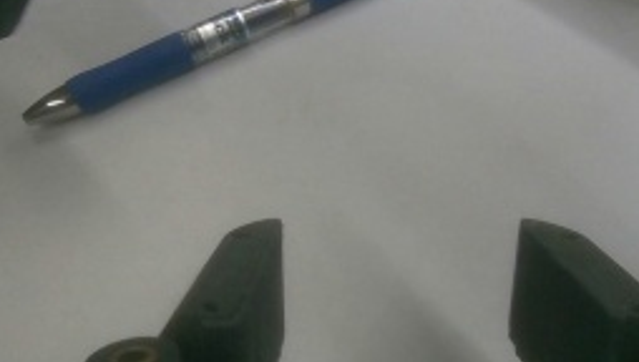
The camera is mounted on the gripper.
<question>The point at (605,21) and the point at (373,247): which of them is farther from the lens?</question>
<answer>The point at (605,21)</answer>
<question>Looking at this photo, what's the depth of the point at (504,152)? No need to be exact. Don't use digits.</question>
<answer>One hundred sixty millimetres</answer>
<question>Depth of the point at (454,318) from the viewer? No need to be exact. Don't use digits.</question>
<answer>One hundred thirty-four millimetres</answer>
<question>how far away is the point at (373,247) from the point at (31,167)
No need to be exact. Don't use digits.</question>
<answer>One hundred eight millimetres</answer>
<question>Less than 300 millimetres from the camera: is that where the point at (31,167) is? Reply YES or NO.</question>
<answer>YES</answer>
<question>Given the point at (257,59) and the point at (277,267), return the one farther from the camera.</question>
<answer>The point at (257,59)</answer>
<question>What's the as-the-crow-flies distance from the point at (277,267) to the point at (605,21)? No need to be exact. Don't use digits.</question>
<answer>One hundred fifty-seven millimetres</answer>
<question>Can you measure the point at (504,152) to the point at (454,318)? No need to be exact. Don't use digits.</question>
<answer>Fifty-five millimetres</answer>
